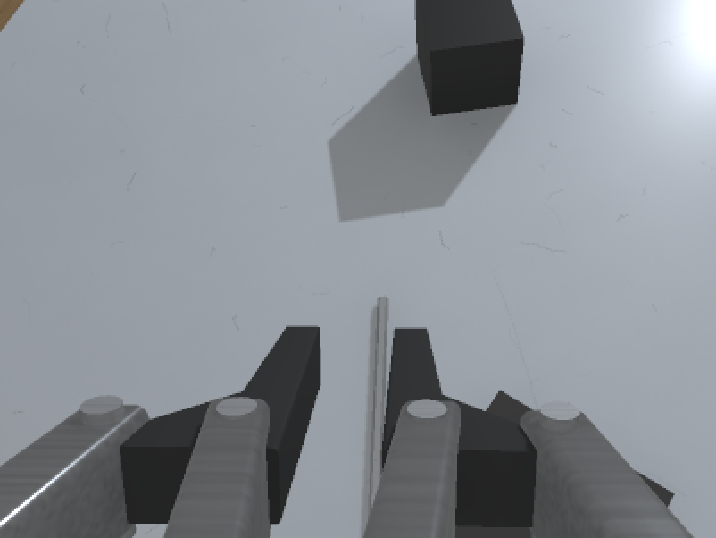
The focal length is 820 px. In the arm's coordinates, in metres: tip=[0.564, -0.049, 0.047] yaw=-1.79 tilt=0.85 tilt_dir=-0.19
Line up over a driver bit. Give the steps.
Driver bit: at (379, 397)
Spot straight below the gripper: (394, 530)
Gap right in the image ≈ -0.005 m
Gap up in the image ≈ 0.037 m
Image right, in the arm's axes = (cos(yaw), sin(yaw)) = (cos(-1.79), sin(-1.79)) = (-0.217, -0.976)
Image up, in the arm's axes = (-sin(yaw), cos(yaw)) = (0.976, -0.217)
Move = gap right * image right + gap up * image up = -0.005 * (-0.217, -0.976) + 0.037 * (0.976, -0.217) = (0.037, -0.003) m
Target = tip + move = (0.564, -0.049) + (0.037, -0.003) = (0.601, -0.052) m
Distance to move = sqrt(0.037^2 + (-0.003)^2) = 0.037 m
Already lined up (within 0.02 m)? 0.037 >= 0.02, so no
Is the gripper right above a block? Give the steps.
Block: at (468, 45)
Spot straight below the gripper: (394, 530)
Gap right in the image ≈ 0.021 m
Gap up in the image ≈ 0.148 m
Image right, in the arm's axes = (cos(yaw), sin(yaw)) = (cos(-1.79), sin(-1.79)) = (-0.217, -0.976)
Image up, in the arm's axes = (-sin(yaw), cos(yaw)) = (0.976, -0.217)
Move = gap right * image right + gap up * image up = 0.021 * (-0.217, -0.976) + 0.148 * (0.976, -0.217) = (0.140, -0.053) m
Target = tip + move = (0.564, -0.049) + (0.140, -0.053) = (0.704, -0.102) m
Distance to move = sqrt(0.140^2 + (-0.053)^2) = 0.150 m
Lined up (within 0.02 m)? 0.150 >= 0.02, so no
